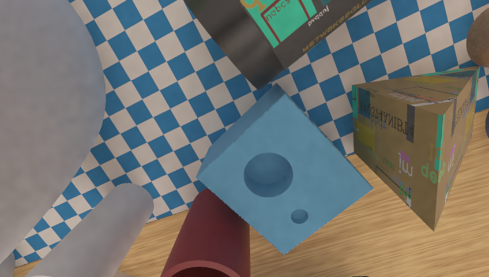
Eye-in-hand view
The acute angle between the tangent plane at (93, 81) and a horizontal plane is 75 degrees.
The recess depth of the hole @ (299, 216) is 0.4 centimeters.
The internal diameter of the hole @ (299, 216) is 0.9 centimeters.
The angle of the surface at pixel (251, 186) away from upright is 0 degrees.
